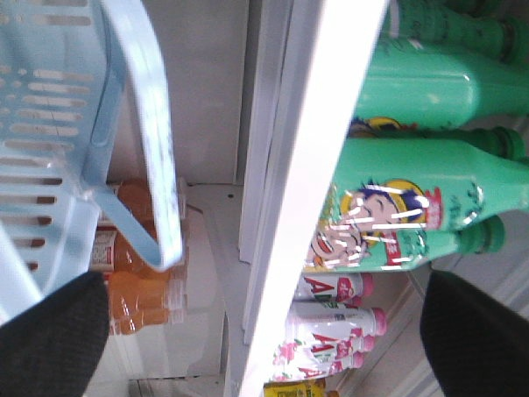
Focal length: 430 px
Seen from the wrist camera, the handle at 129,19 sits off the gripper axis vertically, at 73 millimetres up.
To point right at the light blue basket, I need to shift 180 millimetres to the left and 46 millimetres up.
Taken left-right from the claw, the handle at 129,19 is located 47 millimetres to the left.
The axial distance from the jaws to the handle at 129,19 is 60 millimetres.
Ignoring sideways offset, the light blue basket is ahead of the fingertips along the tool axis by 323 millimetres.
